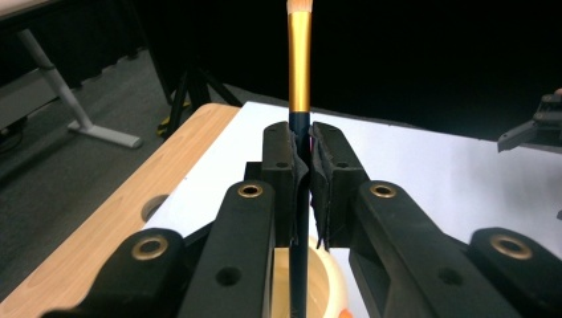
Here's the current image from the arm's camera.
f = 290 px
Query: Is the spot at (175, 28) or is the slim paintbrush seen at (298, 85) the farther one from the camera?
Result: the spot at (175, 28)
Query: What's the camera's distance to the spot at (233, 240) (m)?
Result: 0.061 metres
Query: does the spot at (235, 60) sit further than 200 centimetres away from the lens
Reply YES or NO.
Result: NO
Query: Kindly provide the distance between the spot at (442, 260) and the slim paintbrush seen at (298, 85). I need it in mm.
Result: 74 millimetres
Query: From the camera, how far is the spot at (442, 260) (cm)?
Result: 5.5 centimetres
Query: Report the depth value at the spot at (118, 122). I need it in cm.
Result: 163.2 centimetres
